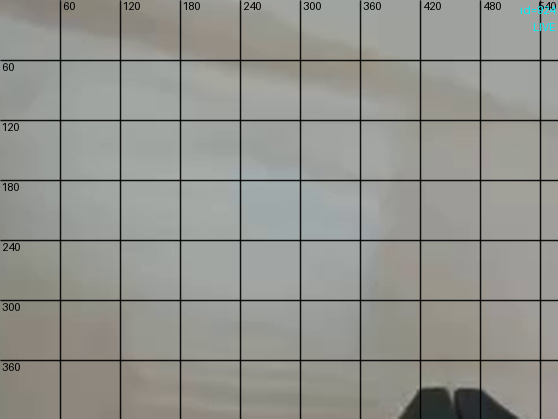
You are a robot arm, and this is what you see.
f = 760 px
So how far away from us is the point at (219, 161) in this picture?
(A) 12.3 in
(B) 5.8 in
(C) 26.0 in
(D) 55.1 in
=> B
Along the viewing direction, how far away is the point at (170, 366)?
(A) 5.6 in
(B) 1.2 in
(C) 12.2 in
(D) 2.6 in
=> A
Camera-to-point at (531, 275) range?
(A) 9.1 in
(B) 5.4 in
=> B
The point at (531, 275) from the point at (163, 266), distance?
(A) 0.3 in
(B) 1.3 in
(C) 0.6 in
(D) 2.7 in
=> D
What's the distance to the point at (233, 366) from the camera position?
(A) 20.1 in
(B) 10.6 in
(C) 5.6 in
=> C
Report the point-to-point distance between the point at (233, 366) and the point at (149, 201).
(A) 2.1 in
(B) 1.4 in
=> B
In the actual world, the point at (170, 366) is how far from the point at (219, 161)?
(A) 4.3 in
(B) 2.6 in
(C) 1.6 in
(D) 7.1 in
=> C
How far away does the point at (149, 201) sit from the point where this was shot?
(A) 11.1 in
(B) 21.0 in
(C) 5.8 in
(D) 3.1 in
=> C
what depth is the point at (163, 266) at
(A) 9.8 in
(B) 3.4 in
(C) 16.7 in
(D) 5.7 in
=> D
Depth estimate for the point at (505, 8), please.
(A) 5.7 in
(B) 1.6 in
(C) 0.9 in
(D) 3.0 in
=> A
